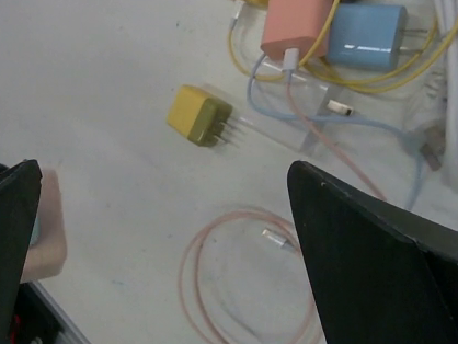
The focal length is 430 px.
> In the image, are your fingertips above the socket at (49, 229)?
Yes.
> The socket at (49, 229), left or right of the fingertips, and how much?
0.065 meters to the left, roughly.
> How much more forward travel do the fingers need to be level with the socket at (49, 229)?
Looks like 0.025 meters.
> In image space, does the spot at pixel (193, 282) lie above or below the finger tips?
In the picture, the spot at pixel (193, 282) is below the finger tips.
